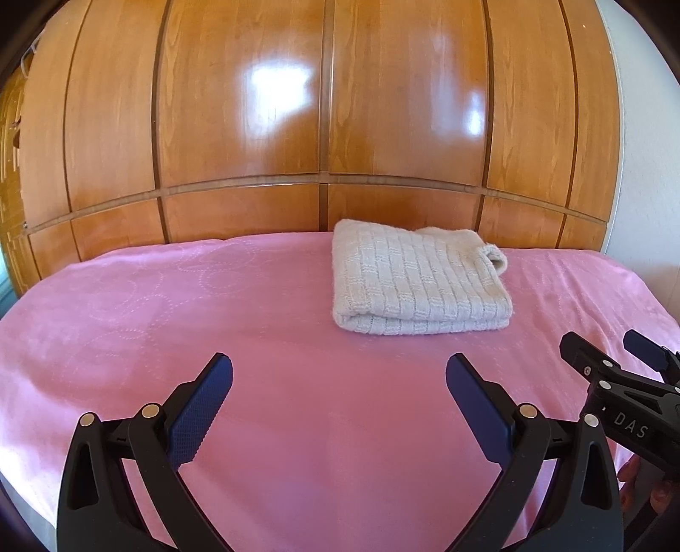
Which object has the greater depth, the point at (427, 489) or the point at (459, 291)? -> the point at (459, 291)
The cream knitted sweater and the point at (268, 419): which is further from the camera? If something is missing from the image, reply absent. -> the cream knitted sweater
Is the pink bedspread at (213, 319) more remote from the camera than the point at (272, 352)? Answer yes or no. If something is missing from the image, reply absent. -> yes
